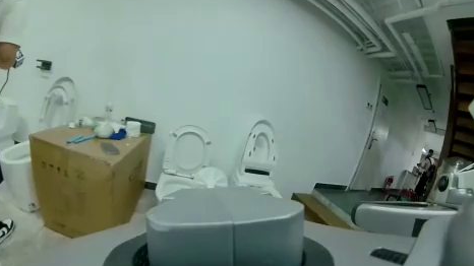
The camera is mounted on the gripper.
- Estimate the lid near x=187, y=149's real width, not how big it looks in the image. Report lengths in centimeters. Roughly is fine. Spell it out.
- thirty-three centimetres
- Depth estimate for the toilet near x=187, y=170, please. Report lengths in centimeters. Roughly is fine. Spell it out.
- one hundred twenty centimetres
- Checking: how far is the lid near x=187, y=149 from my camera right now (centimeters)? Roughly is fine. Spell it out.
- one hundred nineteen centimetres
